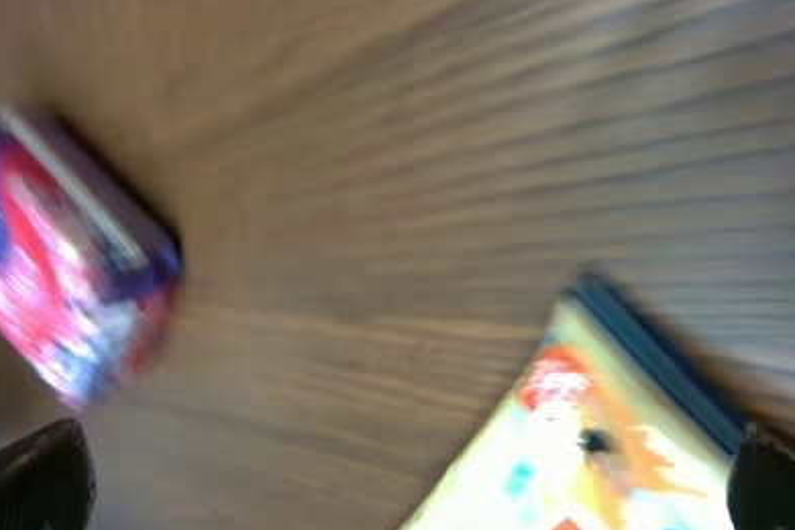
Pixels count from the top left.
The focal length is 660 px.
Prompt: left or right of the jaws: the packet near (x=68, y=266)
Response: left

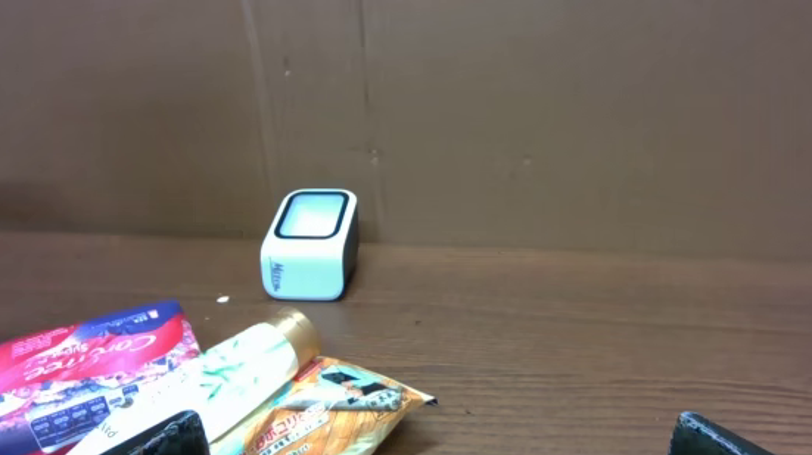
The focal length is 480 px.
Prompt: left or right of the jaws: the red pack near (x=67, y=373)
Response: left

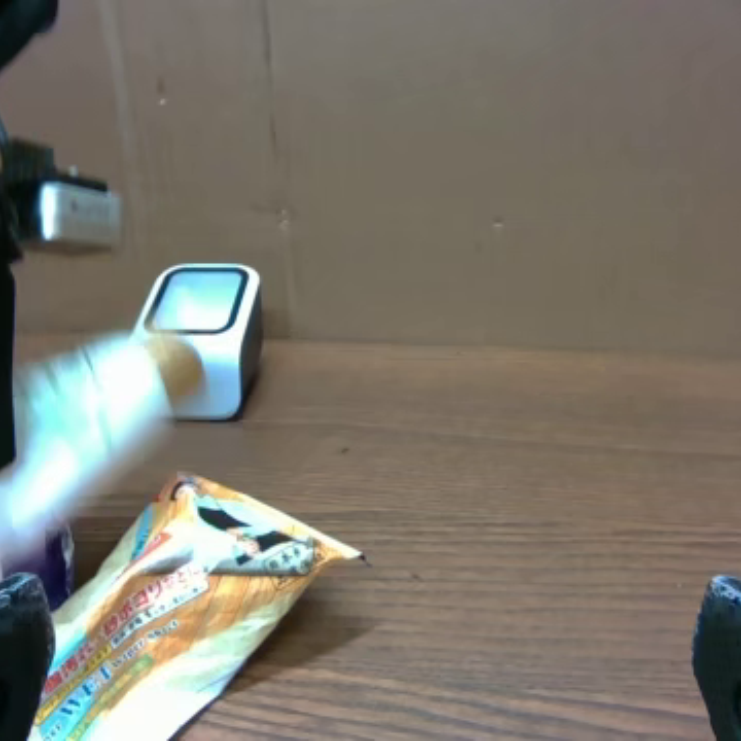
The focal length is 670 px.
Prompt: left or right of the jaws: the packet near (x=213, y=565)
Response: left

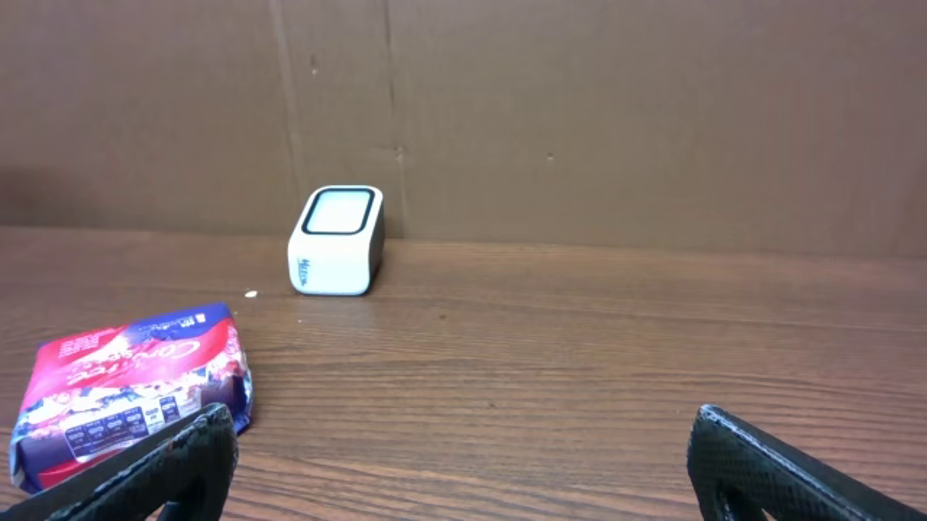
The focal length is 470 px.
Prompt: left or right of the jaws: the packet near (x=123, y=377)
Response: left

